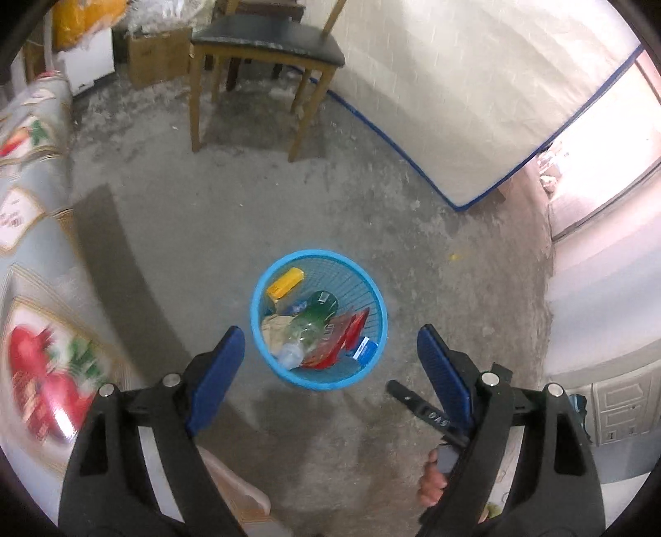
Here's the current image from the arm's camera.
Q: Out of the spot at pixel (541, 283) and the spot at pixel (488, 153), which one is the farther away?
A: The spot at pixel (541, 283) is deeper.
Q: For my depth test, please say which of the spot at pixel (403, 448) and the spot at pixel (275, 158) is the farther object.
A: The spot at pixel (275, 158), I'd say.
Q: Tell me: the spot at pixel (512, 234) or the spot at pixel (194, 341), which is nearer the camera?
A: Should be the spot at pixel (194, 341).
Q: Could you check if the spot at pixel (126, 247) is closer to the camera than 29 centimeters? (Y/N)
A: N.
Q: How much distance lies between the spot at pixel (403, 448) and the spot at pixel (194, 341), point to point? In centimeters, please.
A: About 64.5 centimeters apart.
